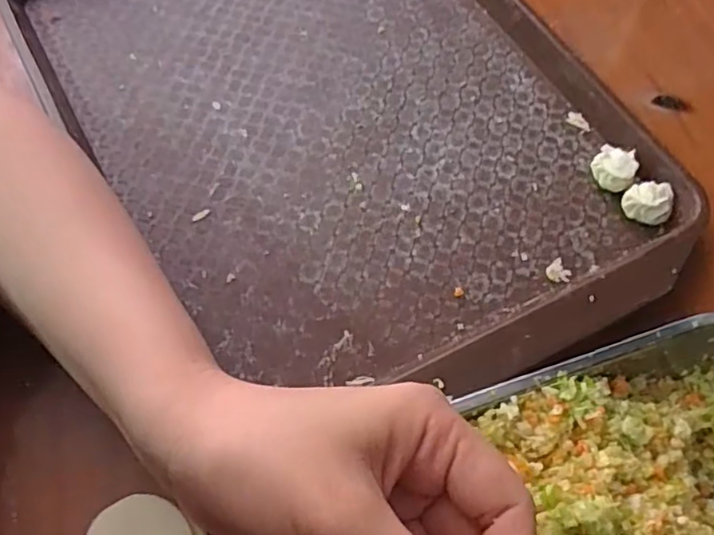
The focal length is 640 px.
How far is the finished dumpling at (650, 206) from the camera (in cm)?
35.4
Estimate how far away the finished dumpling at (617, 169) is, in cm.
36.8
